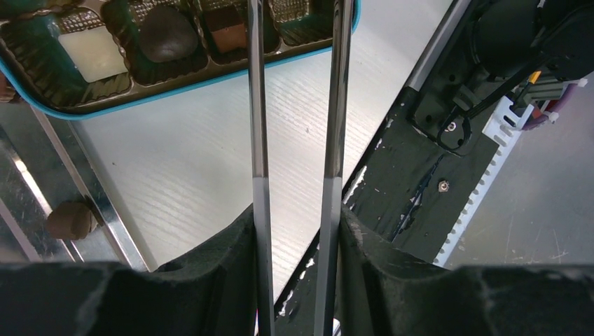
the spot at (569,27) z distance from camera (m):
0.168
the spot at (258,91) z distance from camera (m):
0.105
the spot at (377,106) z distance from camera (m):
0.255
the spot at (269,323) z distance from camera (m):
0.112
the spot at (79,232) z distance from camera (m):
0.196
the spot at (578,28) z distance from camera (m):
0.165
